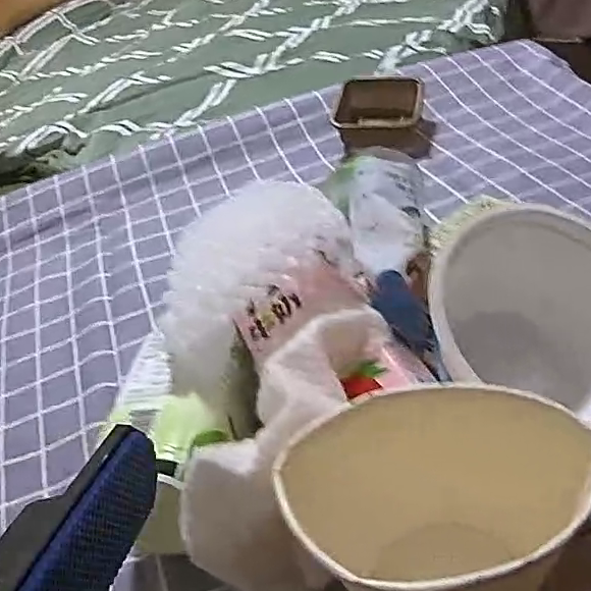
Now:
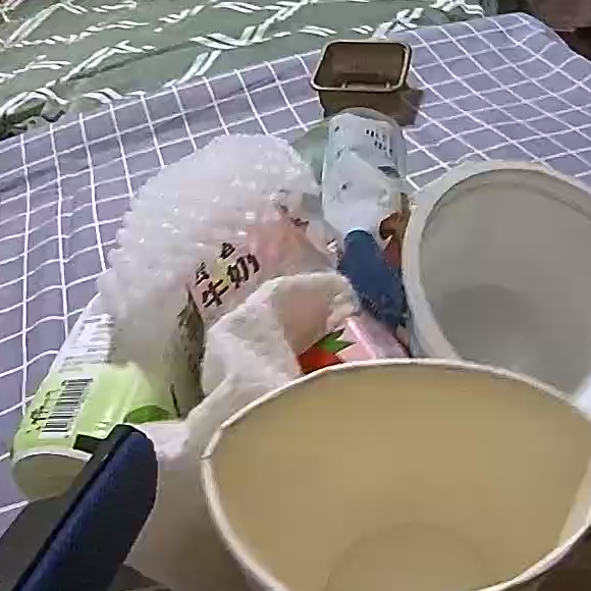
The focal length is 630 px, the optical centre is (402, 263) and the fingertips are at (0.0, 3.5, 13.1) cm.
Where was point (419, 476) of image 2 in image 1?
[448, 478]
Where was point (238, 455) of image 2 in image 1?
[302, 471]
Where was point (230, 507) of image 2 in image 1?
[299, 513]
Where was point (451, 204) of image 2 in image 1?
[470, 242]
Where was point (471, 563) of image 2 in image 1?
[495, 552]
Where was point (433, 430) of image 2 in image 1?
[459, 438]
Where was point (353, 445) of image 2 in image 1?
[392, 454]
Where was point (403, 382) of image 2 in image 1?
[435, 405]
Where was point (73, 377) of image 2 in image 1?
[140, 408]
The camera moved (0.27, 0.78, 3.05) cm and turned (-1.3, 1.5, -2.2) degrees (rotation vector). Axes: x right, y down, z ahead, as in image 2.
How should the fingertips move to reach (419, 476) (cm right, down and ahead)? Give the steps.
Same point in image 1: (448, 478)
Lens distortion: too large to triangulate
Estimated depth ≈ 16.2 cm
Right of the camera ≈ 0.5 cm
Down from the camera ≈ 5.7 cm
Offset = (right, down, depth) − fingertips = (0.5, 5.7, 16.2) − (0.0, 3.5, 13.1) = (0.5, 2.2, 3.1) cm
Is that point where the fingertips would close? no
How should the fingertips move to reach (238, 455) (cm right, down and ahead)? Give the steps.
Same point in image 1: (302, 471)
Lens distortion: significant, but it mostly cancels in the depth
With the camera's turn undone = (302, 471) rotated by (1.3, -1.5, 2.2) degrees = (278, 452)
Parallax in x = 278 − 238 = 40 px
Pixels from centre = 278 − 402 = -124 px
Depth = (focal length × move right − pixels from centre × move ahead) ÷ parallax = (630 × 0.27 − (-124) × 3.05) ÷ 40 = (170.1 − (-378.2)) ÷ 40 = 548.3 ÷ 40 = 13.7 cm
Right of the camera ≈ -3.8 cm
Down from the camera ≈ 4.4 cm
Offset = (right, down, depth) − fingertips = (-3.8, 4.4, 13.7) − (0.0, 3.5, 13.1) = (-3.8, 0.9, 0.6) cm
Is that point where the fingertips would close? maybe
